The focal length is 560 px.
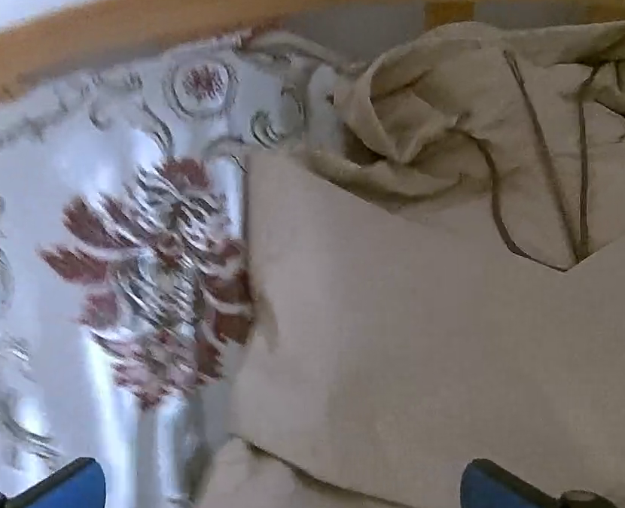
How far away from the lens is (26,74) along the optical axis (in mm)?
483

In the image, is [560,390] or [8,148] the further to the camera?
[8,148]

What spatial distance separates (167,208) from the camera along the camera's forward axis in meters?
0.37

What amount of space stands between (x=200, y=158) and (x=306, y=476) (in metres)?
0.24

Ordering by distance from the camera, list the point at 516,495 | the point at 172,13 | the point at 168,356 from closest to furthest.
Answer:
the point at 516,495 < the point at 168,356 < the point at 172,13

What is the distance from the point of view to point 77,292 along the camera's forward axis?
1.007ft

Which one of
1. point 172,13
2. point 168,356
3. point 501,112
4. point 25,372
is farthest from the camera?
point 172,13

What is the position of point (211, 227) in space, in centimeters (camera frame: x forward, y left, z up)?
(38.0, 6.8, 1.9)

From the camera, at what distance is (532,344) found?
0.33 metres

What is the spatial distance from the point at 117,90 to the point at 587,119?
380mm

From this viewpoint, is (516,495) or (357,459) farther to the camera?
(357,459)

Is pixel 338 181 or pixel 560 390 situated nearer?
pixel 560 390

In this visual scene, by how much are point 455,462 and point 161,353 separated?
0.579 feet

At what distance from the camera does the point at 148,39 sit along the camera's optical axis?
483mm

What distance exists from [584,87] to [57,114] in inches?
16.98

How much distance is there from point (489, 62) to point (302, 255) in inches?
8.56

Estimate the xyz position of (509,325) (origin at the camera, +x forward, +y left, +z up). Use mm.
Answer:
(342, -127, -43)

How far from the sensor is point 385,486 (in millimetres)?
268

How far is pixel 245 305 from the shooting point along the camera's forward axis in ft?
1.18

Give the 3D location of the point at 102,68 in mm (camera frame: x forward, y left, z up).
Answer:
(490, 197, 183)

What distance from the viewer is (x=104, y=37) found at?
1.564ft

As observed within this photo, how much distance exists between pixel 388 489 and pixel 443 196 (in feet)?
0.77

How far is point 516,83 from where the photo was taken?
0.41m
